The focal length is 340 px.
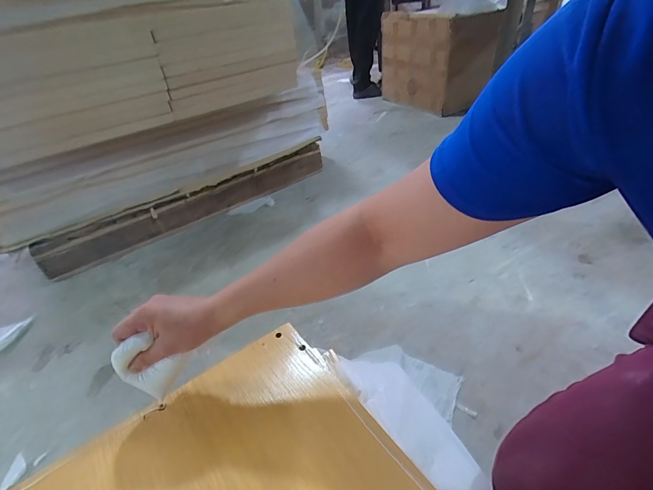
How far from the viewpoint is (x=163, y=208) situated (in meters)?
1.08

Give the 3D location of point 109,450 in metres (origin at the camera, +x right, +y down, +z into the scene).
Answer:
(-0.252, 0.239, 0.399)

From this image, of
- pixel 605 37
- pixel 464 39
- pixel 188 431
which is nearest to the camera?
pixel 605 37

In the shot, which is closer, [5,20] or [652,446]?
[652,446]

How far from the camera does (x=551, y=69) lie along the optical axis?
17.9cm

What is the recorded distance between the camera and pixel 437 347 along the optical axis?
716 millimetres

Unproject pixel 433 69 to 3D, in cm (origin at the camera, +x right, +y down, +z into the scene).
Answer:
(52.2, -85.9, 167.5)

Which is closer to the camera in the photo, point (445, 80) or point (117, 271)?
point (117, 271)

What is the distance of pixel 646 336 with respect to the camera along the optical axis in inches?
15.89

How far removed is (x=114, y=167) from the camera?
3.227ft

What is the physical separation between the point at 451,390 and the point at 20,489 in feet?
2.05

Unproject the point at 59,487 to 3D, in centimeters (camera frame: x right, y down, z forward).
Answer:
(-28.9, 26.3, 37.2)

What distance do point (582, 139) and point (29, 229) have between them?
123.2 cm

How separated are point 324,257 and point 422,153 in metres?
1.24

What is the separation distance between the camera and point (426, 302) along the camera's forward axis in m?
0.81

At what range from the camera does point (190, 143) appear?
3.626ft

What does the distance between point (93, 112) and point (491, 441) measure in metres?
1.05

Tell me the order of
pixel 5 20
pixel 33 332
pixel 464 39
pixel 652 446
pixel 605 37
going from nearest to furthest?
pixel 605 37 < pixel 652 446 < pixel 5 20 < pixel 33 332 < pixel 464 39

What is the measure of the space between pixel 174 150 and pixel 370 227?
94.1cm

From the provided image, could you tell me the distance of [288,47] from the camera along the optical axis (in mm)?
1016

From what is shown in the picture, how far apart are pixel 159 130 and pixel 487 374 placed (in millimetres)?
1066

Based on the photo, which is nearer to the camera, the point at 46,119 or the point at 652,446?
the point at 652,446

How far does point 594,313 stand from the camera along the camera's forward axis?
0.73 m
